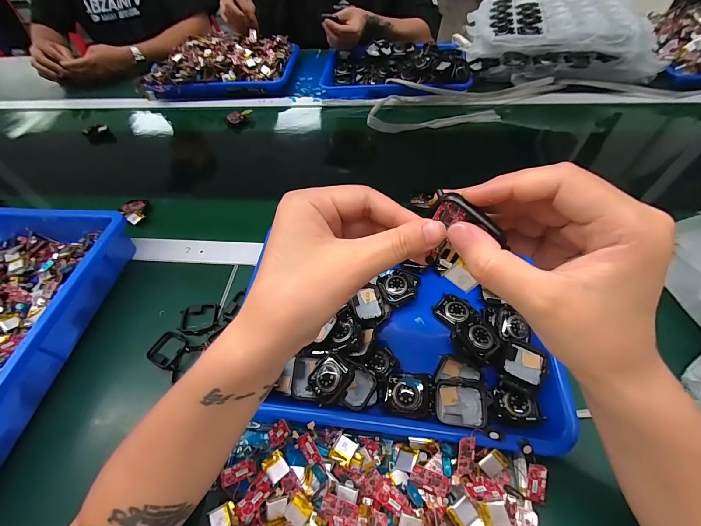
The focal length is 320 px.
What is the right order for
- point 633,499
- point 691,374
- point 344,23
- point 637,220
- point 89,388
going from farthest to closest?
point 344,23, point 89,388, point 691,374, point 633,499, point 637,220

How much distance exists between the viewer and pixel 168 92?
734 millimetres

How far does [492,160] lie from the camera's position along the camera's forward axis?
1.92 metres

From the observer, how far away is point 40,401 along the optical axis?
13.42 inches

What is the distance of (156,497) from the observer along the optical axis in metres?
0.20

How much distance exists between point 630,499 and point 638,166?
162.5cm

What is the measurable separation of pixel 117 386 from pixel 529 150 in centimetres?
217.1

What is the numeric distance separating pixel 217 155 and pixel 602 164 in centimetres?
176.9

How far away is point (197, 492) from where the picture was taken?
22.1cm

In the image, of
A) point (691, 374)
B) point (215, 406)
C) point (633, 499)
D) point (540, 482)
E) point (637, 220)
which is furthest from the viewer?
point (691, 374)

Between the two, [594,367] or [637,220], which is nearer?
[637,220]

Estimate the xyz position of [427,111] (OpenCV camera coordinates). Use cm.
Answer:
(16.3, -32.0, 66.9)

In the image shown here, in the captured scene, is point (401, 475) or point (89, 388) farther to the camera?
point (89, 388)

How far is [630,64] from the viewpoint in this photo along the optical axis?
591 mm

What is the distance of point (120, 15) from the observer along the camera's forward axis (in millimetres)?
949

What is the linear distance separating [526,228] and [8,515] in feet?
1.78

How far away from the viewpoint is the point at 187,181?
1.38m

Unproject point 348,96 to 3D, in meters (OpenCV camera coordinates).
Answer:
(-0.004, -0.370, 0.702)

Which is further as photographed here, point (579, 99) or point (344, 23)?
point (344, 23)

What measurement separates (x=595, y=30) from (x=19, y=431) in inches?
40.56

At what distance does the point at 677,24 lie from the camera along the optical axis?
25.20 inches

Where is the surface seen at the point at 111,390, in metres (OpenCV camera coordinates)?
(-0.291, 0.155, 0.384)

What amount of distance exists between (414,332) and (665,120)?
4.886ft
